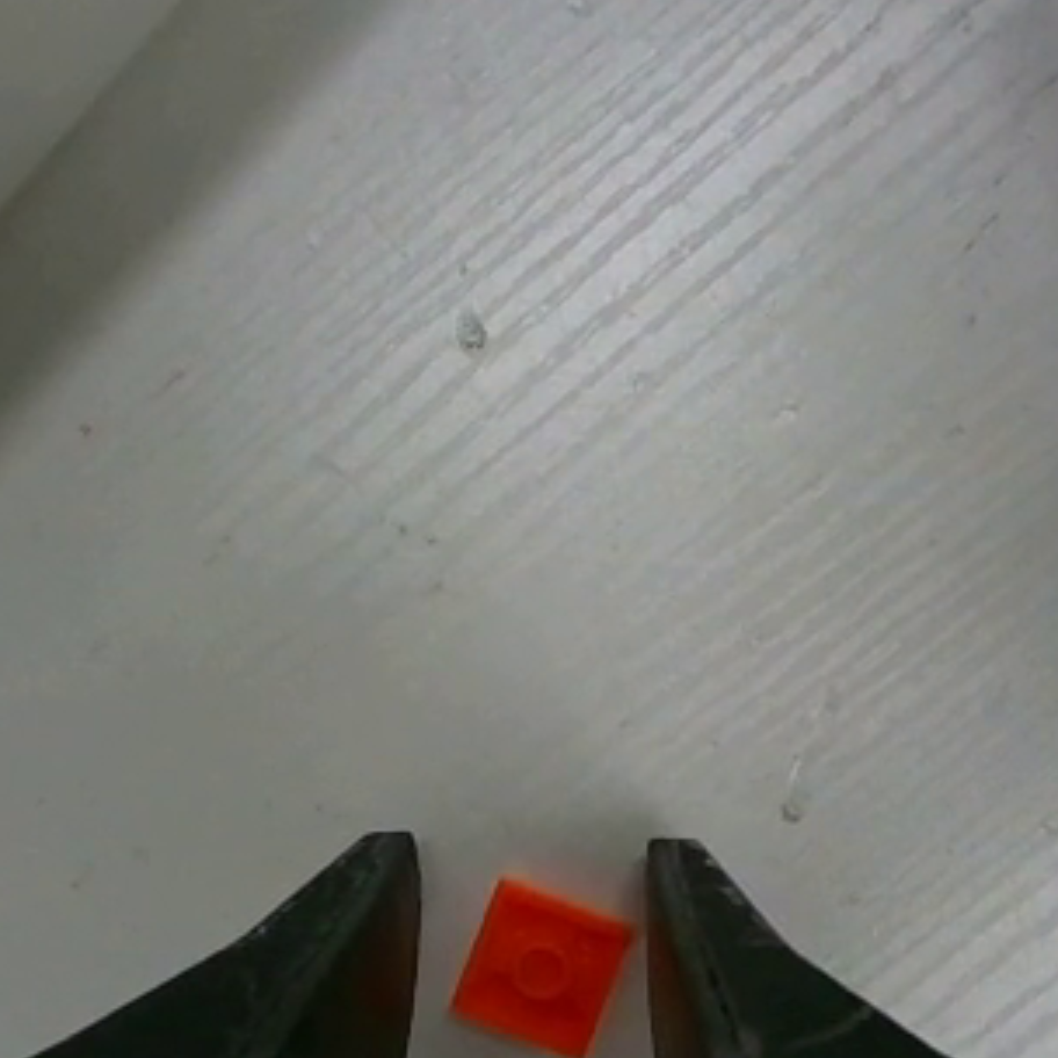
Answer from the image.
The physical width of the rounded orange lego comes out to 1.6 cm.
